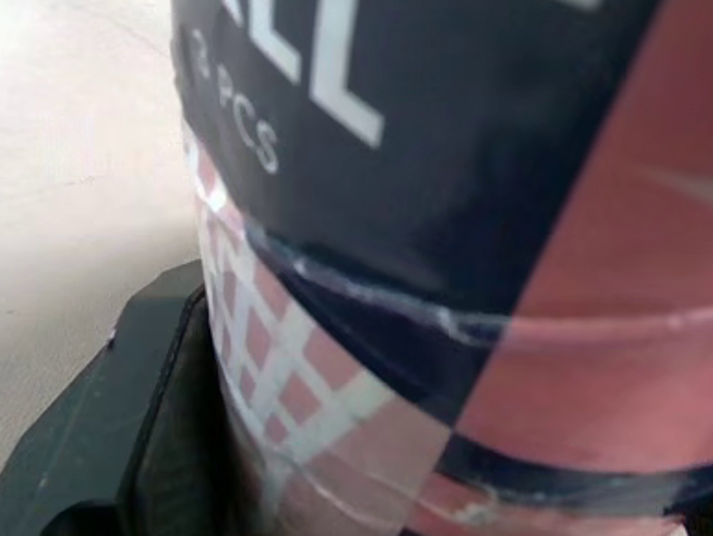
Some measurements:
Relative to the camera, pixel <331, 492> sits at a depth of sixty-three millimetres.
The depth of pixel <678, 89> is thirty-eight millimetres.
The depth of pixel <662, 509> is sixty-three millimetres.
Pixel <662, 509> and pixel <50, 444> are fifty-two millimetres apart.
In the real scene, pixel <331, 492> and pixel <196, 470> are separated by seventeen millimetres, point to point.
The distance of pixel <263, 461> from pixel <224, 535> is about twenty-one millimetres.
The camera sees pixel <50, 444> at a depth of sixty-five millimetres.
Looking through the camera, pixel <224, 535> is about eighty-four millimetres away.
